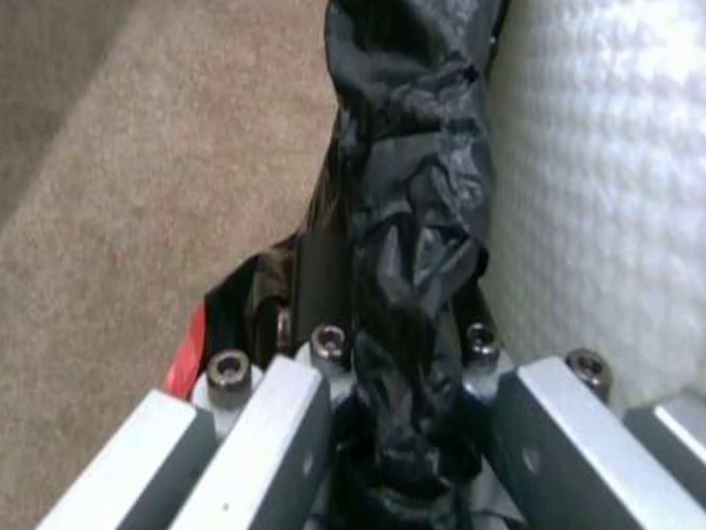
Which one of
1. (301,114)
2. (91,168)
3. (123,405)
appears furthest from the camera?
(301,114)

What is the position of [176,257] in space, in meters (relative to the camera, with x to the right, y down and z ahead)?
(-0.168, -0.005, 0.473)

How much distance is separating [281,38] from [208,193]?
239 millimetres

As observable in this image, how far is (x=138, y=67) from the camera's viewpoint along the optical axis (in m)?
0.563

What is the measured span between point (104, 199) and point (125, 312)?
98 millimetres

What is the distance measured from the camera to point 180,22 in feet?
2.040

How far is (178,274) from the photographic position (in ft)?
1.528

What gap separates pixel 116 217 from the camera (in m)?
0.470

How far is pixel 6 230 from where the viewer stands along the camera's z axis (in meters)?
0.427

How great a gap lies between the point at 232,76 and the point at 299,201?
163 millimetres

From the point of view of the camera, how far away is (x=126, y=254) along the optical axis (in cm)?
45.6

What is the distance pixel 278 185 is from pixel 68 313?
0.759 feet

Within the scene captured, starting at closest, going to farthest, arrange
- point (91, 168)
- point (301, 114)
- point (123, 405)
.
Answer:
point (123, 405) → point (91, 168) → point (301, 114)

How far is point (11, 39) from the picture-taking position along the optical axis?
52.0cm

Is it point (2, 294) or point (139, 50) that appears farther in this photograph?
point (139, 50)

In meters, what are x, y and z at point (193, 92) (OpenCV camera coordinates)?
(-0.187, -0.151, 0.576)

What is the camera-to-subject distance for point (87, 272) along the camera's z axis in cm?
43.6

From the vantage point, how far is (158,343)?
42.9 cm

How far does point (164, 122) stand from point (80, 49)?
12.1 cm

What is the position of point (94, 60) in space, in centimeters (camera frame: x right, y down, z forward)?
(-29.2, -17.3, 54.6)

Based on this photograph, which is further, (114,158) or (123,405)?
(114,158)

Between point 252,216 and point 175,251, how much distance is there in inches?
3.36

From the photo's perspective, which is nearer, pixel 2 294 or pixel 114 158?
pixel 2 294
